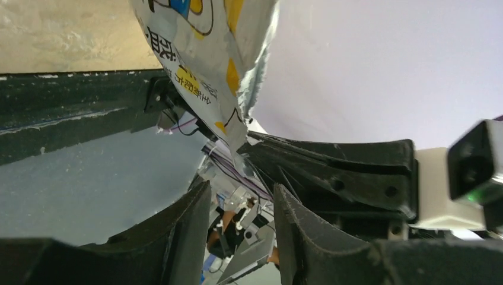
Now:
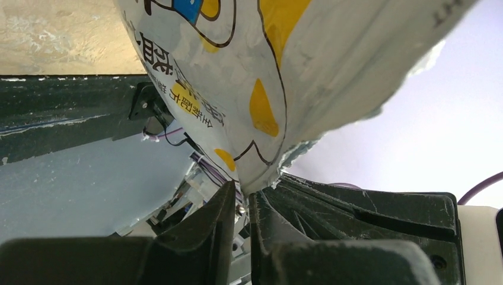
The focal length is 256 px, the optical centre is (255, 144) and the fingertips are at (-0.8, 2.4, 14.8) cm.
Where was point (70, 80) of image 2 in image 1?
[93, 76]
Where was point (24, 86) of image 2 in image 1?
[57, 82]
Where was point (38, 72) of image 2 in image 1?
[67, 69]
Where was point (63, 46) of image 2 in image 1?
[87, 44]
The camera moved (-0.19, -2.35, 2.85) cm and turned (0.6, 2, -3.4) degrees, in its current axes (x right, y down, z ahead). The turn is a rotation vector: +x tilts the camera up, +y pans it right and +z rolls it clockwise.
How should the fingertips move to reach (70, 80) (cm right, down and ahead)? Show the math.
Same point in image 1: (93, 76)
Lens distortion: small
Corrected for the turn = (93, 76) rotated by (-0.6, -2, 3.4) degrees = (85, 67)
Disparity in x = 85 - 70 = 15 px
Pixels from centre = 85 - 255 = -170 px
Depth = (focal length * move right - pixels from centre * move ahead) / disparity = (256 * (-0.19) - (-170) * 2.85) / 15 = (-48.64 - (-484.5)) / 15 = 435.86 / 15 = 29.1 cm
Right of the camera ~ -21.4 cm
Down from the camera ~ -7.4 cm
From the fingertips = (right, down, depth) - fingertips = (-21.4, -7.4, 29.1) - (-0.8, 2.4, 14.8) = (-20.6, -9.8, 14.3) cm
If I closed now, would that point be between the fingertips? no
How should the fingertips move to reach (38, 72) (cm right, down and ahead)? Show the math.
Same point in image 1: (67, 69)
Lens distortion: small
Corrected for the turn = (67, 69) rotated by (-0.6, -2, 3.4) degrees = (58, 58)
Disparity in x = 58 - 38 = 20 px
Pixels from centre = 58 - 255 = -197 px
Depth = (focal length * move right - pixels from centre * move ahead) / disparity = (256 * (-0.19) - (-197) * 2.85) / 20 = (-48.64 - (-561.45)) / 20 = 512.81 / 20 = 25.6 cm
Right of the camera ~ -22.1 cm
Down from the camera ~ -7.3 cm
From the fingertips = (right, down, depth) - fingertips = (-22.1, -7.3, 25.6) - (-0.8, 2.4, 14.8) = (-21.3, -9.7, 10.8) cm
If I closed now, would that point be between the fingertips? no
